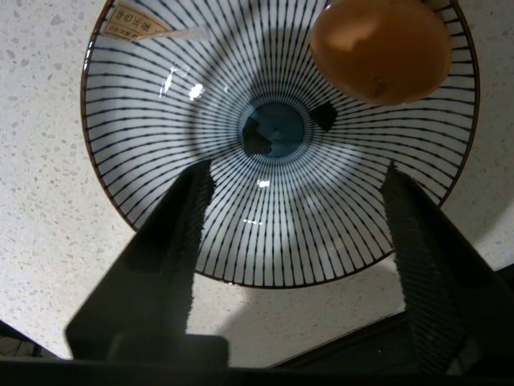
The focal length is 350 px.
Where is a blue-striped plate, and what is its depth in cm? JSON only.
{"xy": [161, 123], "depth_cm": 17.4}
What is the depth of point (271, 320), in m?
0.263
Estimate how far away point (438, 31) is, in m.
0.135
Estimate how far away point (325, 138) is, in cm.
18.4
